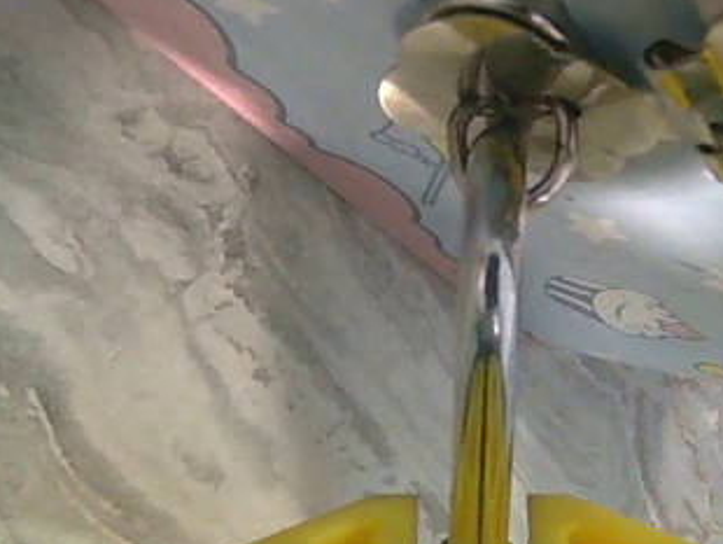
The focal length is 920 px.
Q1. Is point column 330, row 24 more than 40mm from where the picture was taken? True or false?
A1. True.

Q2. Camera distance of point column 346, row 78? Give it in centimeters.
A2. ~8cm.

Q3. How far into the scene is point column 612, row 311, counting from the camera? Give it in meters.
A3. ~0.12m.

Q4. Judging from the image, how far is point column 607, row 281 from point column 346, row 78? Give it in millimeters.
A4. ~45mm.

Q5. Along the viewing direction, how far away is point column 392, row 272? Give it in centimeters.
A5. ~12cm.

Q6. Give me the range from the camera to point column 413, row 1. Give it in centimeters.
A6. ~7cm.

